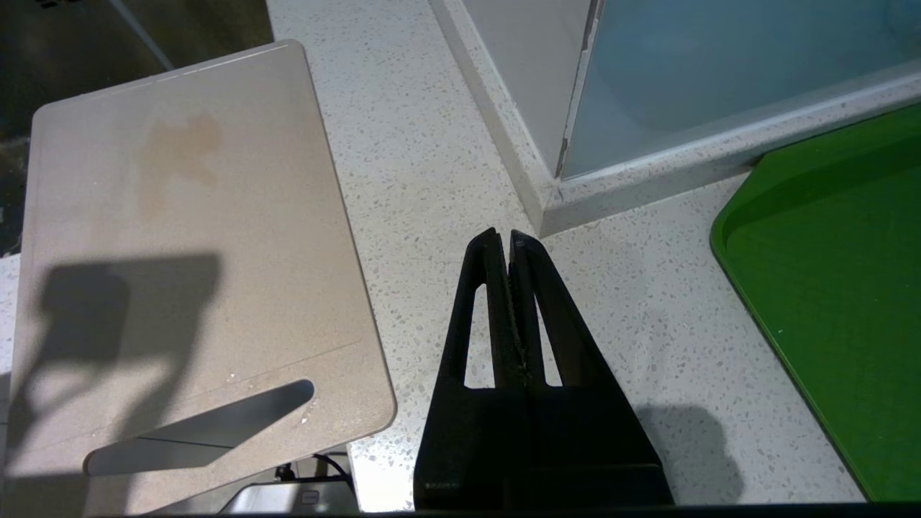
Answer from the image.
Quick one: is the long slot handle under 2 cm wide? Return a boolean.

false

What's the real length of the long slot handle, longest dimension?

roughly 13.1 cm

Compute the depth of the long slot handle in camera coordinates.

roughly 29.6 cm

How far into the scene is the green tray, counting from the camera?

roughly 31.7 cm

